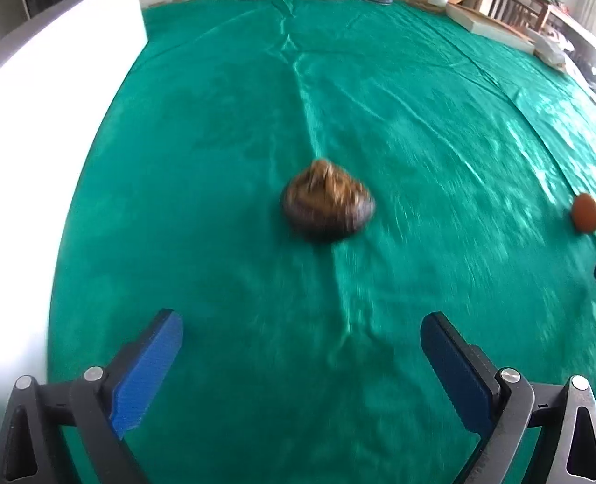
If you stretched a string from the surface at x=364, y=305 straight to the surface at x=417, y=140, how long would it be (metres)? roughly 0.120 meters
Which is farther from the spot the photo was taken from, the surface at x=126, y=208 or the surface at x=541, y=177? the surface at x=541, y=177
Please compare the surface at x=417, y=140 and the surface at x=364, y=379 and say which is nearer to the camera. the surface at x=364, y=379
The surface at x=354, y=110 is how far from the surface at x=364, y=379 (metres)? roughly 0.167 meters
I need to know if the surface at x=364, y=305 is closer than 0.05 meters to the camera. no
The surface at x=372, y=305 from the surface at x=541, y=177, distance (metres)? roughly 0.191 meters
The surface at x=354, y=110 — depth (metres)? roughly 0.184 meters
